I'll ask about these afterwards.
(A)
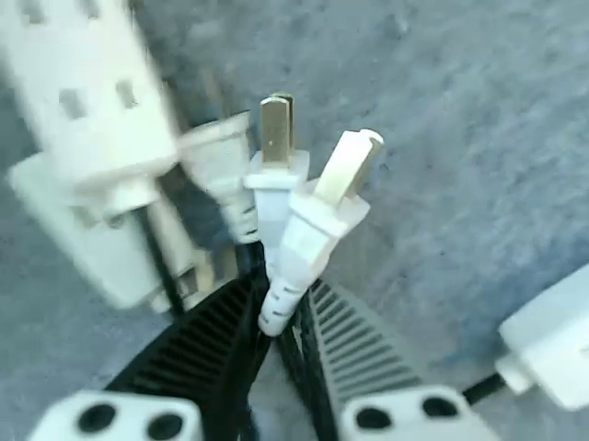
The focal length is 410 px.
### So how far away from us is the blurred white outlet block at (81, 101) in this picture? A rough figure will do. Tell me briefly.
The blurred white outlet block at (81, 101) sits about 0.10 m away.

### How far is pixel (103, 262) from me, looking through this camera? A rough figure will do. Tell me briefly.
I'd estimate 0.14 m.

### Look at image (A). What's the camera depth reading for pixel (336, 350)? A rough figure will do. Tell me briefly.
Looks like 0.09 m.

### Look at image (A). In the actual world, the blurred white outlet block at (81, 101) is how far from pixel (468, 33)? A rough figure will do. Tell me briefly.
Around 0.10 m, point to point.

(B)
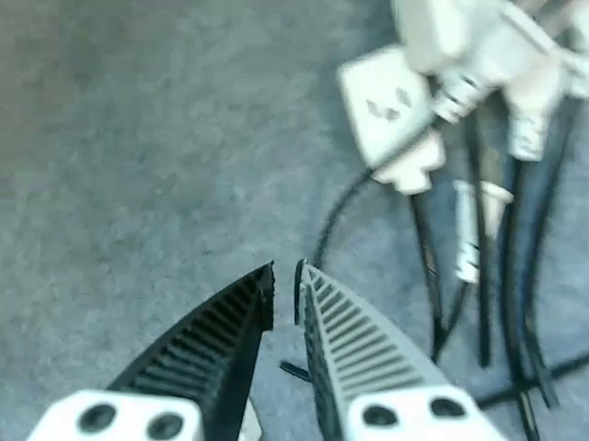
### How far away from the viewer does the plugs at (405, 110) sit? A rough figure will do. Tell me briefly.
It's about 0.17 m away.

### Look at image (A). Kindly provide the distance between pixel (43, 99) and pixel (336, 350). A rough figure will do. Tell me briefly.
Somewhere around 0.09 m.

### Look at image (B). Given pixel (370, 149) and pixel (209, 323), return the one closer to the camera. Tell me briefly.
Pixel (209, 323) is nearer the lens.

